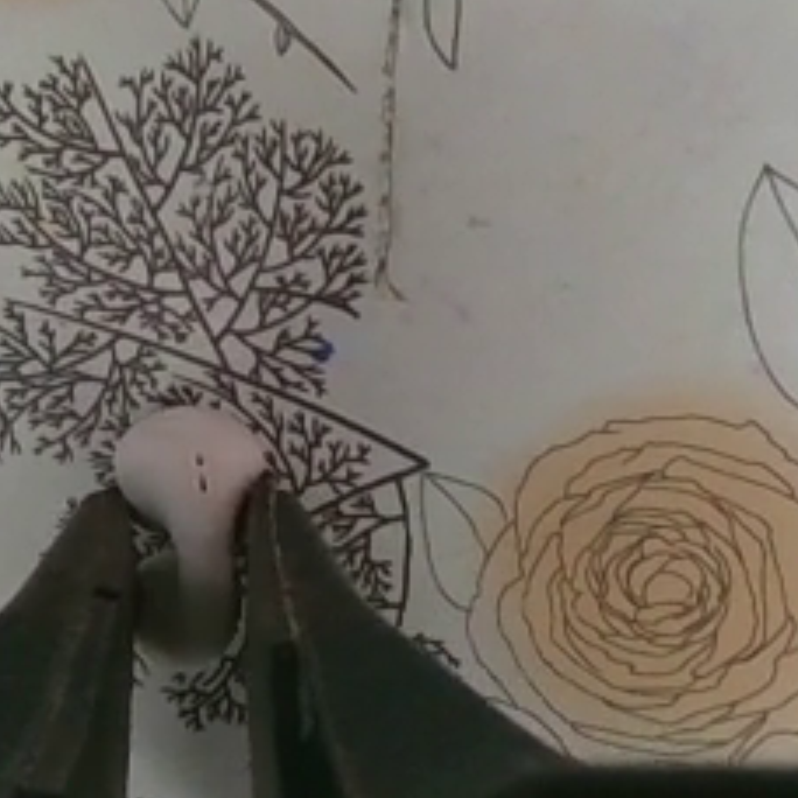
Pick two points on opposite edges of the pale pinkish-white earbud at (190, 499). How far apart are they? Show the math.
True size ~ 2.8 cm
Endpoints: (190, 407), (190, 652)
Apparent size = 652 - 407 = 245 px
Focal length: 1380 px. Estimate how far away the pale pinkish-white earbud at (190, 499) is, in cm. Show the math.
Depth = focal length * true size / apparent size = 1380 * 2.8 / 245 = 15.8 cm
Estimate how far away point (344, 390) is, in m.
0.149
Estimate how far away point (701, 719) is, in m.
0.147
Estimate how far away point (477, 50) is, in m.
0.137
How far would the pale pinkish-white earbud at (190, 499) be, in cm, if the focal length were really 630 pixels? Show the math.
Depth = focal length * true size / apparent size = 630 * 2.8 / 245 = 7.2 cm
